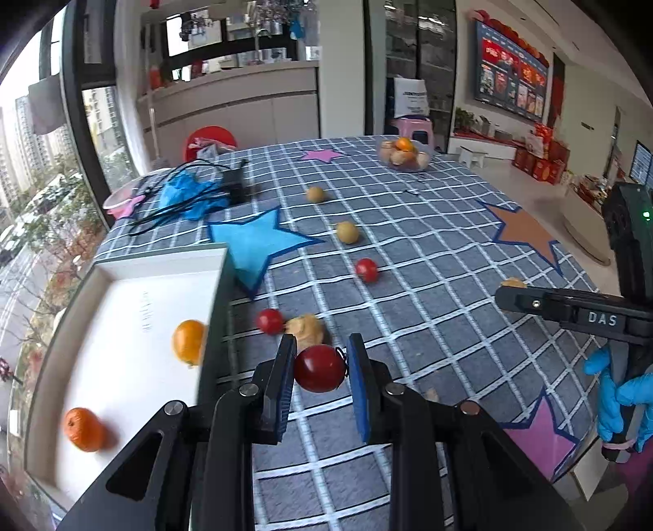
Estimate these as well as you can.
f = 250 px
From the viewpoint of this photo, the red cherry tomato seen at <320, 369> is 10 cm away.
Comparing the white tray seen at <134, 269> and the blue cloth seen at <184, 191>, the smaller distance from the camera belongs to the white tray.
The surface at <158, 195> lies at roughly 43 cm from the camera.
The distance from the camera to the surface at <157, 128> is 108 cm.
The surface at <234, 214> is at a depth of 34 cm.
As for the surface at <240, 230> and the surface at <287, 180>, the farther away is the surface at <287, 180>.
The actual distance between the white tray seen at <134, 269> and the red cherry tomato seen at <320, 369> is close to 27 cm.
